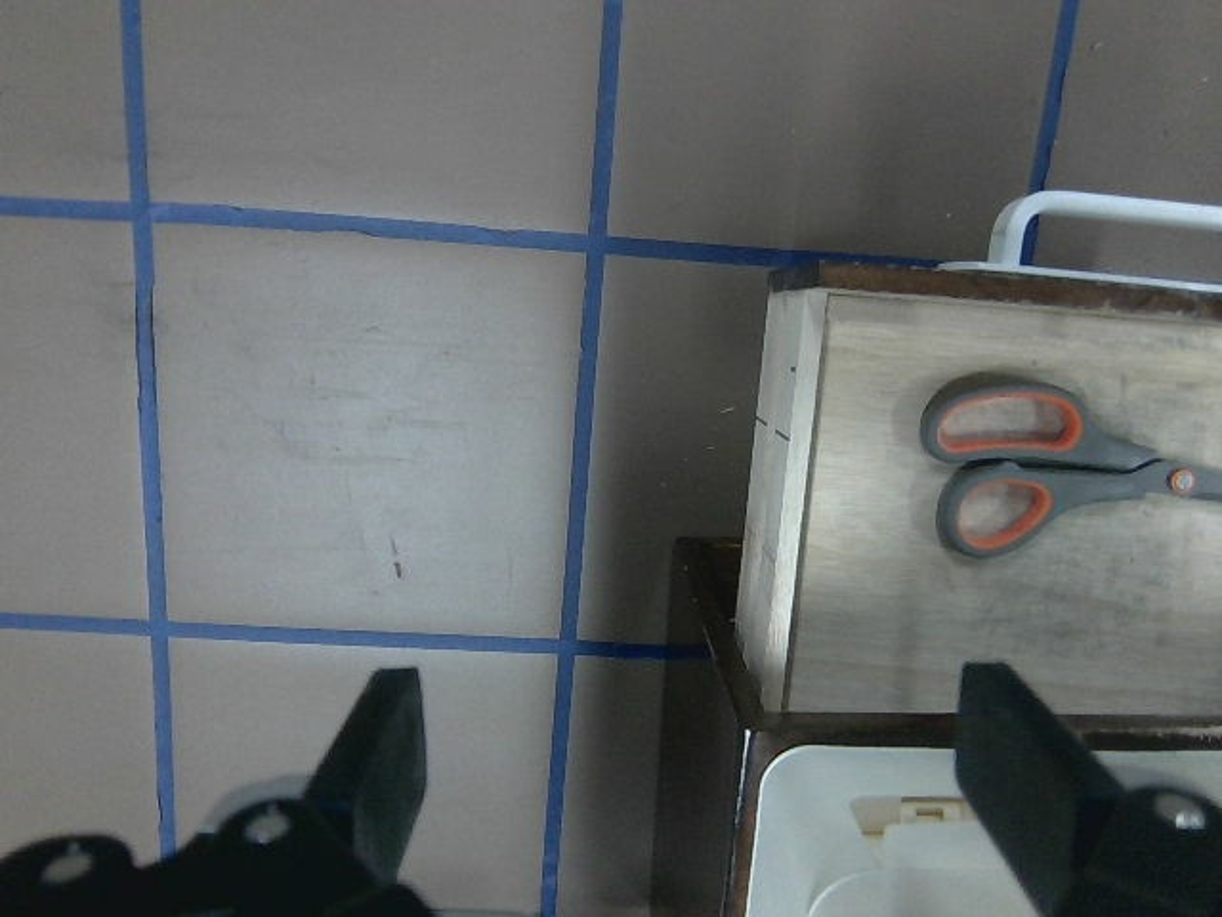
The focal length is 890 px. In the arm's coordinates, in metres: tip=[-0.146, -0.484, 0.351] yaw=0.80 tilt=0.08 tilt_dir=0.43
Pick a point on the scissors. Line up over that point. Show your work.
Scissors: pixel (1033, 453)
Spot straight below the gripper: (614, 380)
Error right in the image ~ 0.177 m
Error up in the image ~ -0.019 m
Image right, in the arm's axes = (cos(yaw), sin(yaw)) = (cos(0.80), sin(0.80)) = (0.697, 0.717)
Image up, in the arm's axes = (-sin(yaw), cos(yaw)) = (-0.717, 0.697)
Move = error right * image right + error up * image up = 0.177 * (0.697, 0.717) + (-0.019) * (-0.717, 0.697) = (0.137, 0.114) m
Goal = tip + move = (-0.146, -0.484) + (0.137, 0.114) = (-0.009, -0.370) m
Distance to move = sqrt(0.137**2 + 0.114**2) = 0.178 m
Lined up to begin with (within 0.02 m)? 0.178 >= 0.02, so no
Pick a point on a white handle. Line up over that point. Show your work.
White handle: pixel (1148, 211)
Spot straight below the gripper: (614, 380)
Error right in the image ~ 0.204 m
Error up in the image ~ 0.083 m
Image right, in the arm's axes = (cos(yaw), sin(yaw)) = (cos(0.80), sin(0.80)) = (0.697, 0.717)
Image up, in the arm's axes = (-sin(yaw), cos(yaw)) = (-0.717, 0.697)
Move = error right * image right + error up * image up = 0.204 * (0.697, 0.717) + 0.083 * (-0.717, 0.697) = (0.083, 0.204) m
Goal = tip + move = (-0.146, -0.484) + (0.083, 0.204) = (-0.063, -0.280) m
Distance to move = sqrt(0.083**2 + 0.204**2) = 0.220 m
Lined up to begin with (within 0.02 m)? 0.220 >= 0.02, so no
